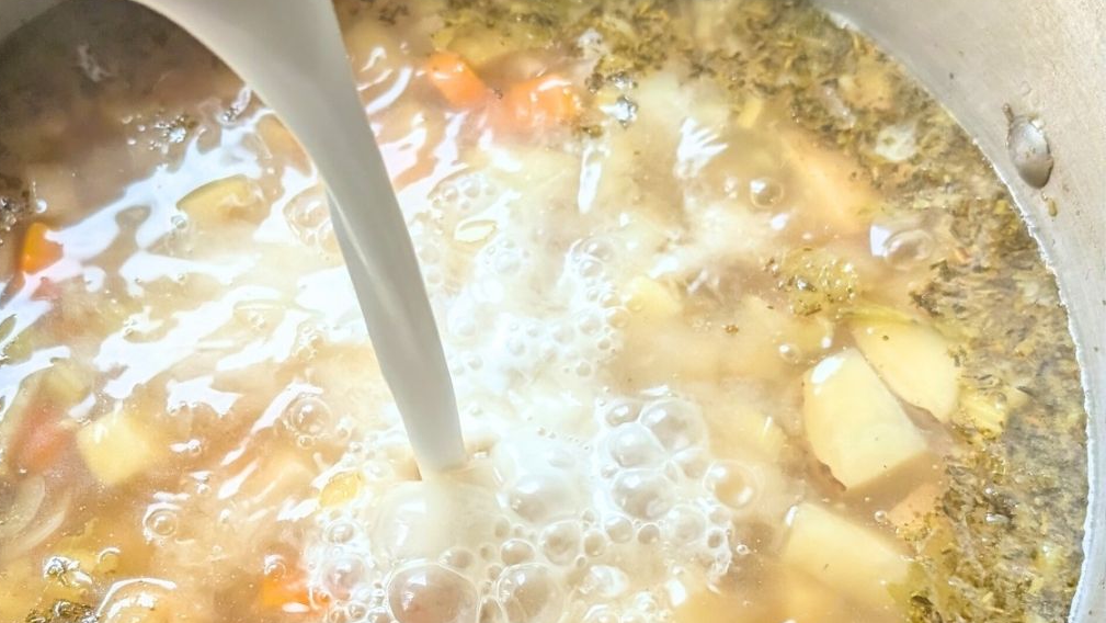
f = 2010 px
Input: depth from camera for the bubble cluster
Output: About 388 mm.
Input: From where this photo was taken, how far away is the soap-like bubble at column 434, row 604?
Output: About 381 mm from the camera.
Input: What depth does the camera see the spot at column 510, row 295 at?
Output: It's roughly 422 mm from the lens.
